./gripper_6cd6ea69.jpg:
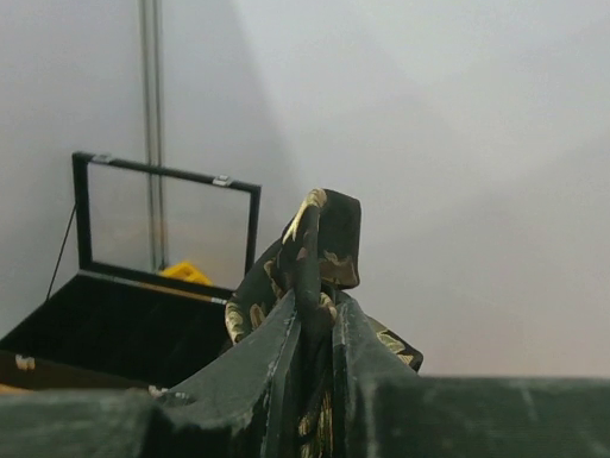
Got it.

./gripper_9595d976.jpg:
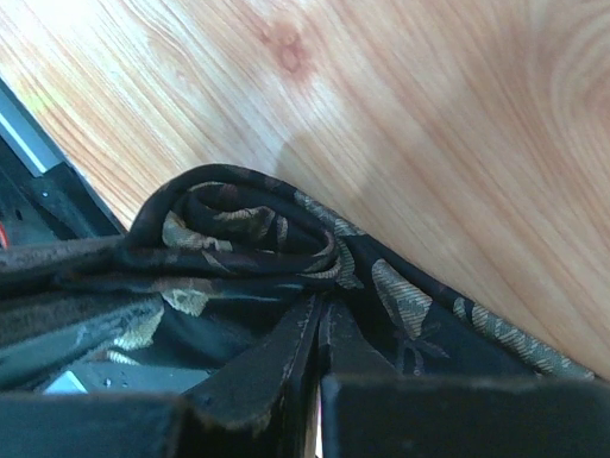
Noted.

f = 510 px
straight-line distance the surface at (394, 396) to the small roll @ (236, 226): 10.7cm
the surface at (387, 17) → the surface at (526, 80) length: 3.4cm
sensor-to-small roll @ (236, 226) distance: 13.6cm
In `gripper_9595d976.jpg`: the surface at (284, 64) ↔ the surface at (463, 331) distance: 8.3cm
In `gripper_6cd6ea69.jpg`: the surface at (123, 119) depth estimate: 106.1cm
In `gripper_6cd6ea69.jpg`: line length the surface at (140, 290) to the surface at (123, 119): 34.7cm
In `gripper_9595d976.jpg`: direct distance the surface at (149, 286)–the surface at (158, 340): 2.0cm
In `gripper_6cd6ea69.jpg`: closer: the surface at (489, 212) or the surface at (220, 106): the surface at (489, 212)
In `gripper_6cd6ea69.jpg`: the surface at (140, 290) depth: 102.2cm
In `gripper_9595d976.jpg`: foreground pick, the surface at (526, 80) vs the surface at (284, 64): the surface at (526, 80)
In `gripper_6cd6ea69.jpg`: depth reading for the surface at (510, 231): 75.1cm
